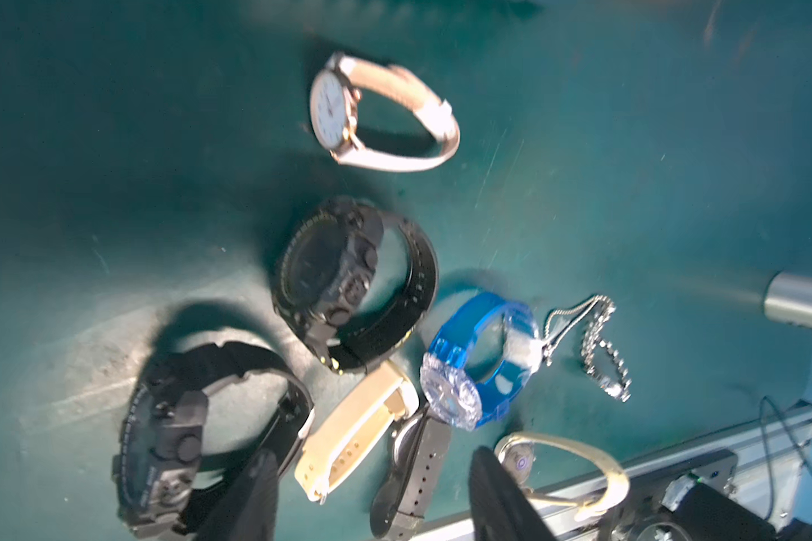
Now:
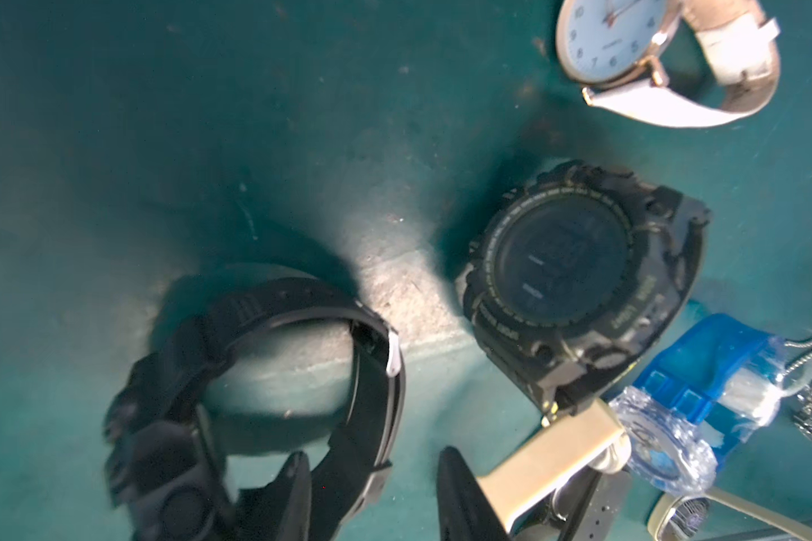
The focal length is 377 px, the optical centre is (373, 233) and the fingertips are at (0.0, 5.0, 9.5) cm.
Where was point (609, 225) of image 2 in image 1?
[337, 235]
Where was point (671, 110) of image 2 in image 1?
[391, 162]
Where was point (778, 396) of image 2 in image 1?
[538, 347]
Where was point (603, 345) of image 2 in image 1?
[331, 308]
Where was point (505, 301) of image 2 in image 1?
[289, 294]
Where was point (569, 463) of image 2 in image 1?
[366, 409]
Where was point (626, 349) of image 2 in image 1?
[346, 308]
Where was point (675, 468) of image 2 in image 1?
[458, 407]
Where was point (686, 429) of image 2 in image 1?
[454, 374]
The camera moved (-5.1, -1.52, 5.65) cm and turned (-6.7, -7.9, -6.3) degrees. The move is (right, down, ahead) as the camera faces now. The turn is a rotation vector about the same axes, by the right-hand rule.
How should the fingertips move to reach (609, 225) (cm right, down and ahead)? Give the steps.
In image 1: (337, 235)
Lens distortion: small
With the camera's turn undone = (337, 235) rotated by (6.7, 7.9, 6.3) degrees = (391, 190)
Disparity in x = 391 − 609 = -218 px
Pixels from centre = 391 − 373 = 18 px
Depth = (focal length × move right − pixels from centre × move ahead) / disparity = (377 × (-5.1) − 18 × 5.65) / (-218) = (-1922.7 − 101.7) / (-218) = -2024.4 / (-218) = 9.3 cm
Right of the camera = (x − centre x) × depth / focal length = (609 − 373) × 9.3 / 377 = 5.8 cm
Down from the camera = (y − centre y) × depth / focal length = (225 − 233) × 9.3 / 377 = -0.2 cm
Offset = (right, down, depth) − fingertips = (5.8, -0.2, 9.3) − (0.0, 5.0, 9.5) = (5.8, -5.2, -0.2) cm
Between the fingers? no
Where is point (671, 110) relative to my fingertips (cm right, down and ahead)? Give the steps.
In image 1: (391, 162)
Lens distortion: small
With the camera's turn undone = (391, 162) rotated by (6.7, 7.9, 6.3) degrees = (456, 119)
Disparity in x = 456 − 671 = -215 px
Pixels from centre = 456 − 373 = 83 px
Depth = (focal length × move right − pixels from centre × move ahead) / disparity = (377 × (-5.1) − 83 × 5.65) / (-215) = (-1922.7 − 468.95) / (-215) = -2391.65 / (-215) = 11.1 cm
Right of the camera ≈ 8.8 cm
Down from the camera ≈ -3.4 cm
Offset = (right, down, depth) − fingertips = (8.8, -3.4, 11.1) − (0.0, 5.0, 9.5) = (8.8, -8.4, 1.6) cm
Between the fingers? no
